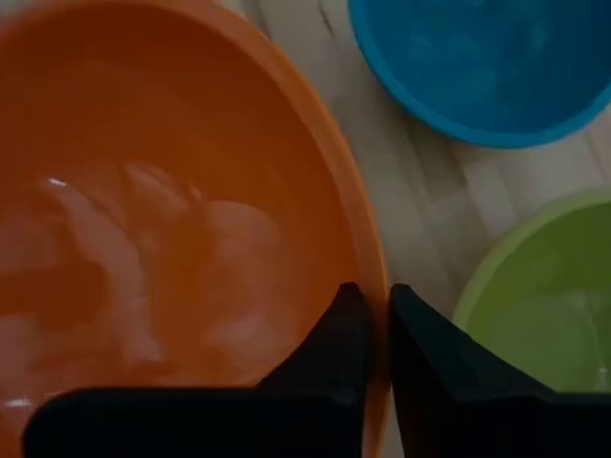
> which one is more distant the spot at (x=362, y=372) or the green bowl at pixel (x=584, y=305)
The green bowl at pixel (x=584, y=305).
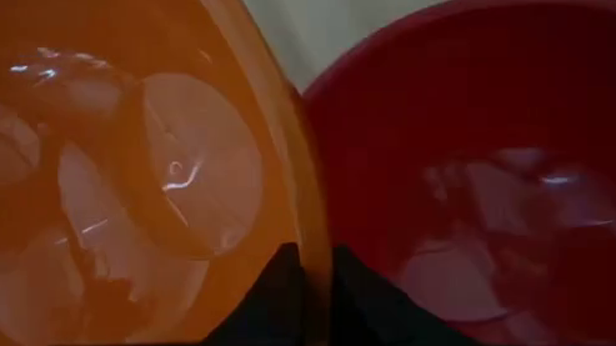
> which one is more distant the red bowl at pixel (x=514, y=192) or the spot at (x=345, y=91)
The red bowl at pixel (x=514, y=192).
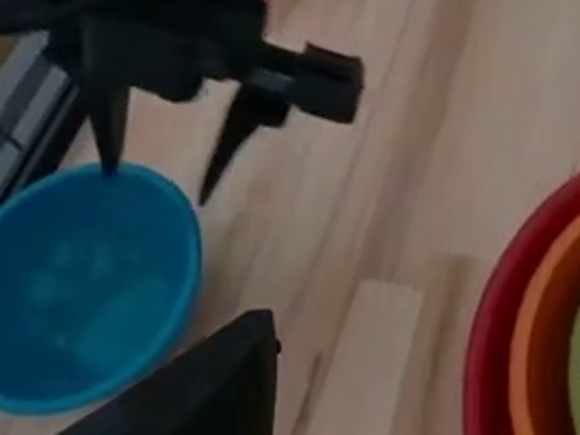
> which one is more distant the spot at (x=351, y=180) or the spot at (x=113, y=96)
The spot at (x=351, y=180).
